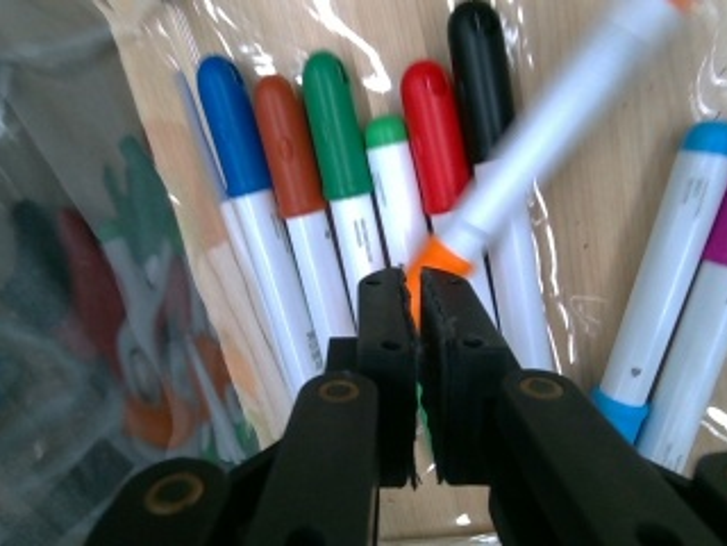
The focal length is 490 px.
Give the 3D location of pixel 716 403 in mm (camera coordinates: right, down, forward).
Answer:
(122, 45, 169)

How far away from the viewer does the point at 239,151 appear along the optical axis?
6.42 inches

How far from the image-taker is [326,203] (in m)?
0.167

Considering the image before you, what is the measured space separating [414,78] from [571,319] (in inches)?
3.82

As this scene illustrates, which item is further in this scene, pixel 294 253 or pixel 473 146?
pixel 294 253

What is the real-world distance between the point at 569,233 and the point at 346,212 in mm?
75

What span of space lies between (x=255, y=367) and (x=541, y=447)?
0.160 metres

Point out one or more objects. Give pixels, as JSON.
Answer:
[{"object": "orange cap", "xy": [441, 260]}]

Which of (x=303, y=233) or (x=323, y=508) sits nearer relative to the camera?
(x=323, y=508)

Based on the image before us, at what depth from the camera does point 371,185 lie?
161 mm

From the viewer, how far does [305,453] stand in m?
0.059

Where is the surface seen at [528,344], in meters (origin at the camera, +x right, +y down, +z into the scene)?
(0.055, 0.024, 0.163)

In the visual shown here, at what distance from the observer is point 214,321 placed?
20.3 centimetres

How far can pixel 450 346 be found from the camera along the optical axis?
82mm

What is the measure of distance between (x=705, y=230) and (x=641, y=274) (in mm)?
21

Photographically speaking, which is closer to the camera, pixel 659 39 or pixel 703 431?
pixel 659 39

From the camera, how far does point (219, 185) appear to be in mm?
184

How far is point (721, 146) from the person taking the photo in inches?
5.41
